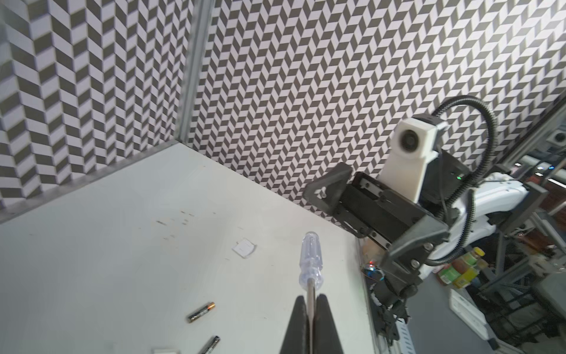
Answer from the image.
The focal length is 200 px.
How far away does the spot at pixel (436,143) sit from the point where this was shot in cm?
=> 19.8
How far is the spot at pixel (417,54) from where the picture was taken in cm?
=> 56.6
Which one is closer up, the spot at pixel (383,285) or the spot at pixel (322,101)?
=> spot at pixel (383,285)
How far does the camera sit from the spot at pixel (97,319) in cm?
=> 27.7
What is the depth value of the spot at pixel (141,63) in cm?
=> 45.9
